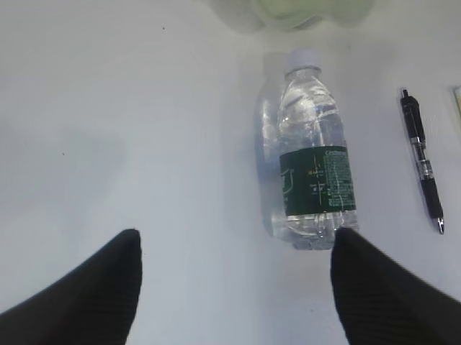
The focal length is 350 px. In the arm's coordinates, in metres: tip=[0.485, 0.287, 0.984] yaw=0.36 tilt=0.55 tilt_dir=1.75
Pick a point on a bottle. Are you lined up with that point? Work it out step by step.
Bottle: at (319, 200)
Going straight down, the gripper lands at: (208, 234)
Offset right in the image: about 0.085 m
Offset up in the image: about 0.029 m
Image right, in the arm's axes = (cos(yaw), sin(yaw)) = (cos(0.36), sin(0.36)) = (0.936, 0.352)
Image up, in the arm's axes = (-sin(yaw), cos(yaw)) = (-0.352, 0.936)
Move = offset right * image right + offset up * image up = 0.085 * (0.936, 0.352) + 0.029 * (-0.352, 0.936) = (0.069, 0.057) m
Target = tip + move = (0.485, 0.287) + (0.069, 0.057) = (0.554, 0.344) m
Length of the move = sqrt(0.069^2 + 0.057^2) = 0.089 m
Lined up (within 0.02 m)? 0.089 >= 0.02, so no
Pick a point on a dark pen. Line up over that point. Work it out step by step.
Dark pen: at (410, 106)
Going straight down, the gripper lands at: (208, 234)
Offset right in the image: about 0.200 m
Offset up in the image: about 0.129 m
Image right, in the arm's axes = (cos(yaw), sin(yaw)) = (cos(0.36), sin(0.36)) = (0.936, 0.352)
Image up, in the arm's axes = (-sin(yaw), cos(yaw)) = (-0.352, 0.936)
Move = offset right * image right + offset up * image up = 0.200 * (0.936, 0.352) + 0.129 * (-0.352, 0.936) = (0.142, 0.191) m
Target = tip + move = (0.485, 0.287) + (0.142, 0.191) = (0.627, 0.478) m
Length of the move = sqrt(0.142^2 + 0.191^2) = 0.238 m
Lined up before moving (within 0.02 m)? 0.238 >= 0.02, so no
